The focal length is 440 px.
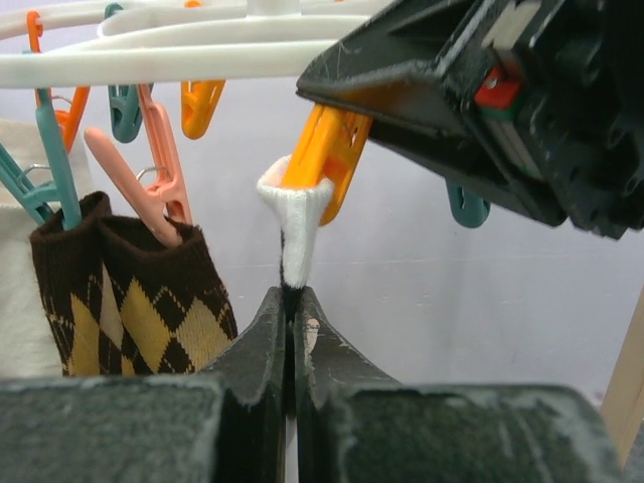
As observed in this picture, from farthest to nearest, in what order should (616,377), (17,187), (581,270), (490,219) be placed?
(581,270) → (490,219) → (616,377) → (17,187)

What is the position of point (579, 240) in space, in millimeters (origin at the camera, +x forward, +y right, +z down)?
(566, 325, -1)

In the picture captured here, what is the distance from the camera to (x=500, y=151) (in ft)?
0.34

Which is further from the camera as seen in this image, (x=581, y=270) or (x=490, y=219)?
(x=581, y=270)

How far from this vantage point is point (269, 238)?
498 millimetres

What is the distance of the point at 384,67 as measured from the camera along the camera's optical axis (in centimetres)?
12.3

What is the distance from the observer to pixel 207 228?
0.48 metres

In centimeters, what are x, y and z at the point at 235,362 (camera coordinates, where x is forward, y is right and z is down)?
(8.4, -1.7, 2.4)

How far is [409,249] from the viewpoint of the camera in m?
0.53

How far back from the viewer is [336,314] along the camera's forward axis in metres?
0.54

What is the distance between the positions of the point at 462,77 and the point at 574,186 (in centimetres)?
3.6

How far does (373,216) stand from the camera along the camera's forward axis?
1.669ft

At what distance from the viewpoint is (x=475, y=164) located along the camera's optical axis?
0.12 m

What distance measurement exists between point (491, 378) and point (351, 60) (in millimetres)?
586

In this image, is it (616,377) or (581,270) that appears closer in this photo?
(616,377)

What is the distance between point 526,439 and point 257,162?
1.493ft

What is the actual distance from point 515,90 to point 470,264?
1.611 feet
